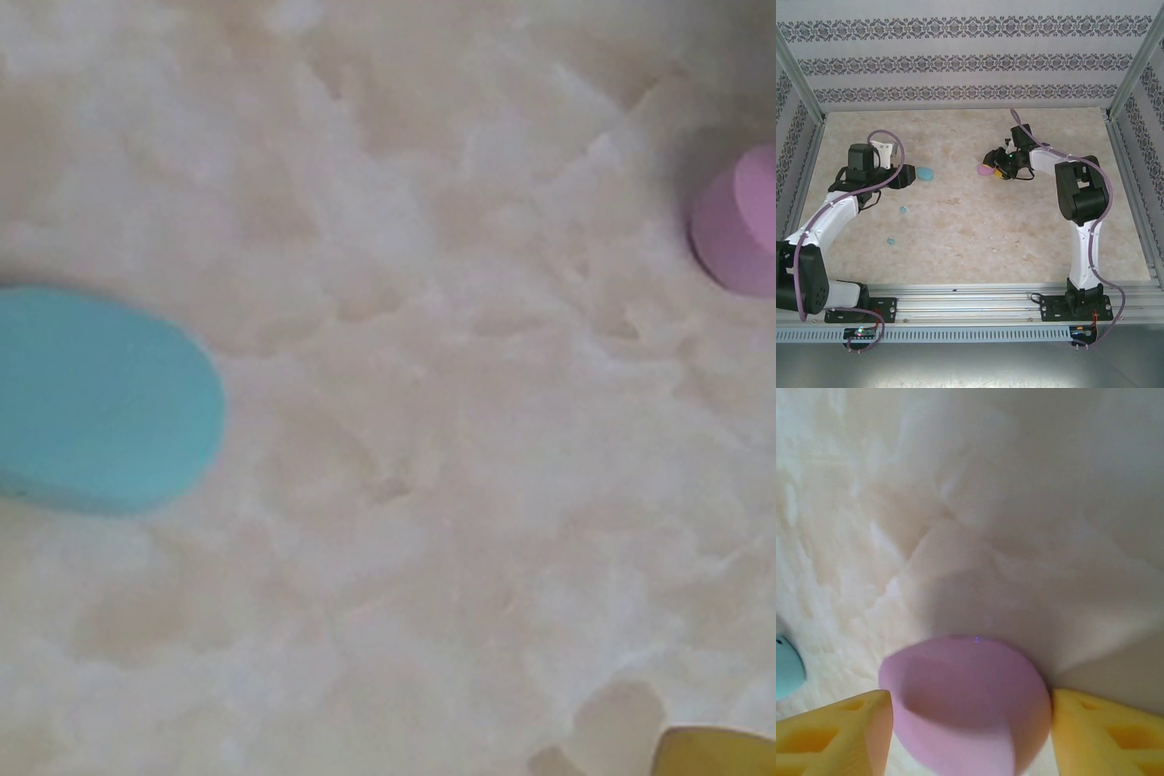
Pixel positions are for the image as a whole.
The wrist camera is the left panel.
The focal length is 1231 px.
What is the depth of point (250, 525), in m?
0.270
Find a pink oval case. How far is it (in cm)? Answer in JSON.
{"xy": [774, 219], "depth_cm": 32.9}
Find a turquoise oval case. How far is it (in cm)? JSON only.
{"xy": [76, 396], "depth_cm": 24.1}
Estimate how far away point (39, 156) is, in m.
0.287
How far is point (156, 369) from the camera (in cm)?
24.9
